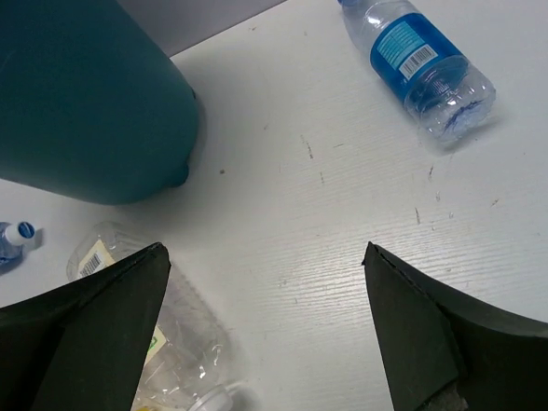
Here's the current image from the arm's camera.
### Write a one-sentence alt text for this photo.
A dark gripper hovers over a scuffed white surface with clear plastic bottles and a teal container.

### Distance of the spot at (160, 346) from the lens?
41 cm

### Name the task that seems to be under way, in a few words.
Picking up plastic bottles

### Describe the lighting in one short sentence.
The lighting is soft and fairly dim, with the gripper fingers appearing very dark.

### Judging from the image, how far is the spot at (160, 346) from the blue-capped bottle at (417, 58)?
39 cm

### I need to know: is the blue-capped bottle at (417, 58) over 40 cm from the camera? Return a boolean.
False

